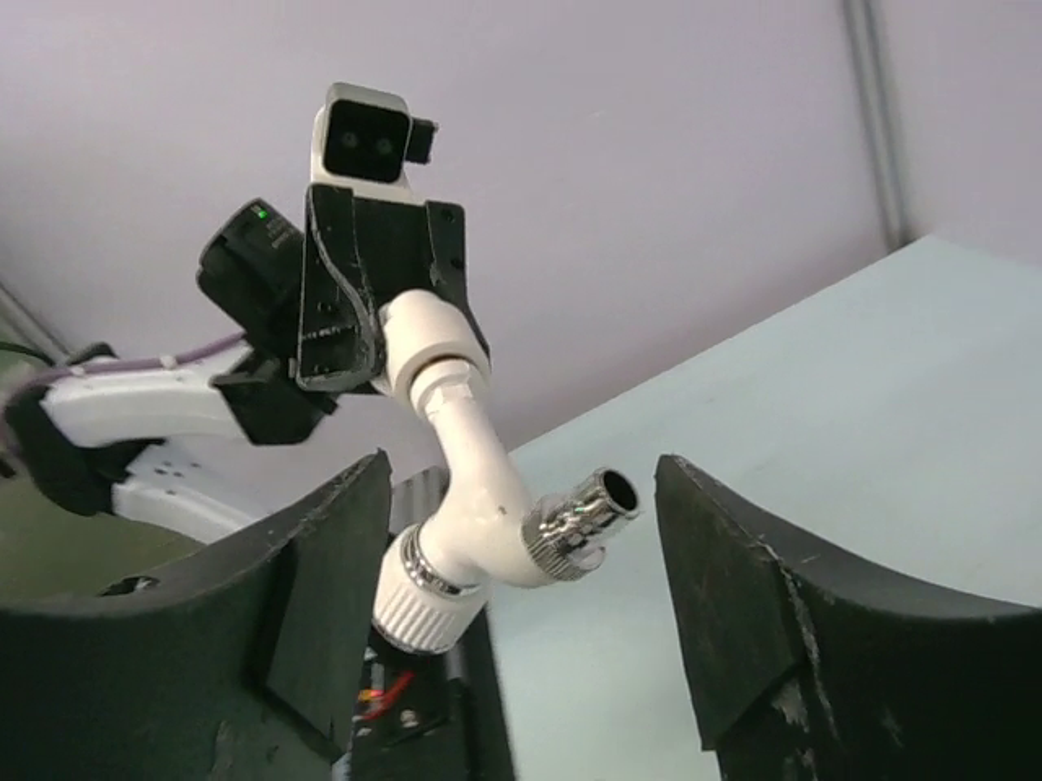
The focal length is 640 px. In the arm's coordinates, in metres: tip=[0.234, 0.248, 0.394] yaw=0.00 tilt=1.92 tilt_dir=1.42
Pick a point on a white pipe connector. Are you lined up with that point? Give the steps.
White pipe connector: at (485, 536)
Where the gripper would land if it went straight down: (557, 536)
Gap right in the picture ≈ -0.023 m
Gap up in the picture ≈ 0.014 m
Picture right, in the arm's axes = (cos(yaw), sin(yaw)) = (cos(0.00), sin(0.00)) = (1.000, 0.000)
Picture up, in the arm's axes = (-sin(yaw), cos(yaw)) = (0.000, 1.000)
Move = gap right × picture right + gap up × picture up = -0.023 × (1.000, 0.000) + 0.014 × (0.000, 1.000) = (-0.023, 0.014) m
New position = tip + move = (0.234, 0.248) + (-0.023, 0.014) = (0.211, 0.262) m
Distance to move = √((-0.023)² + 0.014²) = 0.027 m
Lined up (within 0.02 m)? 0.027 ≥ 0.02, so no
